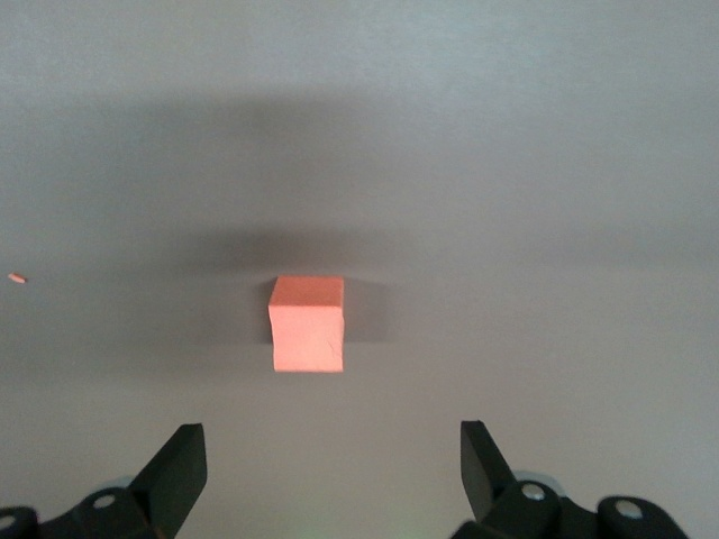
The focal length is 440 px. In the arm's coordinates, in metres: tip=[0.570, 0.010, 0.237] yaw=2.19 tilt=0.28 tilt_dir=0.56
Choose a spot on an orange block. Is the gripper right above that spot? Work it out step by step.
Orange block: pixel (306, 303)
Where the gripper would land: (351, 230)
Offset right in the picture ≈ -0.038 m
Offset up in the picture ≈ -0.048 m
Picture right, in the arm's axes = (cos(yaw), sin(yaw)) = (cos(2.19), sin(2.19)) = (-0.580, 0.814)
Picture up, in the arm's axes = (-sin(yaw), cos(yaw)) = (-0.814, -0.580)
Move = offset right · picture right + offset up · picture up = -0.038 · (-0.580, 0.814) + (-0.048) · (-0.814, -0.580) = (0.061, -0.003) m
New position = tip + move = (0.570, 0.010) + (0.061, -0.003) = (0.631, 0.007) m
Distance to move = √(0.061² + (-0.003)²) = 0.061 m
Lined up (within 0.02 m)? 0.061 ≥ 0.02, so no
